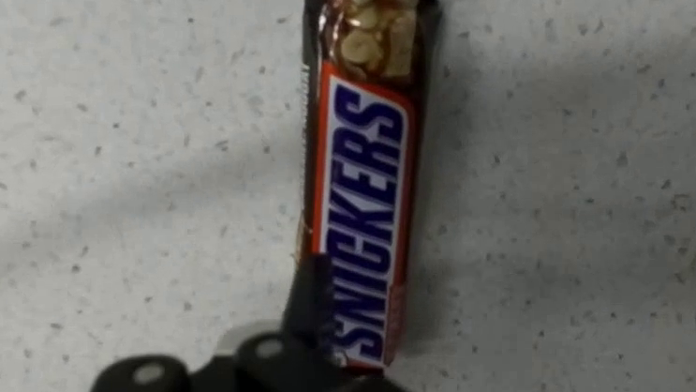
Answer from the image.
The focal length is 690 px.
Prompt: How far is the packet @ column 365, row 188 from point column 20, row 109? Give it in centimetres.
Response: It comes to 9.3 centimetres.

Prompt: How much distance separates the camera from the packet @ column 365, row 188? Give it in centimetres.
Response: Looks like 17.2 centimetres.

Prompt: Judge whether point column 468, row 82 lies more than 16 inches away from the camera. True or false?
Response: False

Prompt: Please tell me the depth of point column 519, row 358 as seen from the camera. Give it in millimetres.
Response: About 211 millimetres.

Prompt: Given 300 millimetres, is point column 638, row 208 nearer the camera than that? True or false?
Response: True

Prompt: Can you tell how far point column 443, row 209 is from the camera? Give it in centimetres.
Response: Somewhere near 19.5 centimetres.

